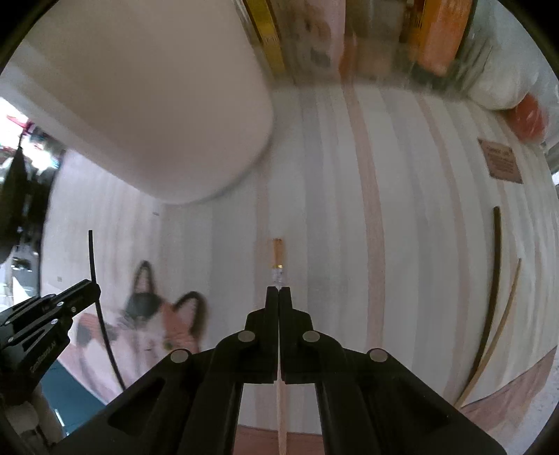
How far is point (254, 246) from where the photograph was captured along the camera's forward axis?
0.148 m

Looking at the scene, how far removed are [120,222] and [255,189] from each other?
14.8 centimetres

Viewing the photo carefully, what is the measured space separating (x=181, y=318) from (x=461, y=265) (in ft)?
0.716

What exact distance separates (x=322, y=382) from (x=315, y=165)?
0.136 m

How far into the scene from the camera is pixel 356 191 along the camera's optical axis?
0.465 feet

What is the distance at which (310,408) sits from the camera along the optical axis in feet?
0.399

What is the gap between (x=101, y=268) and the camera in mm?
174

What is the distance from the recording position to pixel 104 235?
0.590ft

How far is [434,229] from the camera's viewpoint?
12.7 cm

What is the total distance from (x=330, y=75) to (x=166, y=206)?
0.614 feet

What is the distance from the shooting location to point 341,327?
0.129m

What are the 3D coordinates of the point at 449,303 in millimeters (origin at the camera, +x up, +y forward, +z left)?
(-48, 117, -123)

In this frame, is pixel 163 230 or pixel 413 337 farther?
pixel 163 230

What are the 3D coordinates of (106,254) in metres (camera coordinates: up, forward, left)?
(-0.017, 0.175, 0.183)

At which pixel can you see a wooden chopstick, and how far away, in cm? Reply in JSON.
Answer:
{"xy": [277, 259], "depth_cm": 14.1}

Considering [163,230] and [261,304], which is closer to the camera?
[261,304]

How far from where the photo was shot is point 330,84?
0.158m
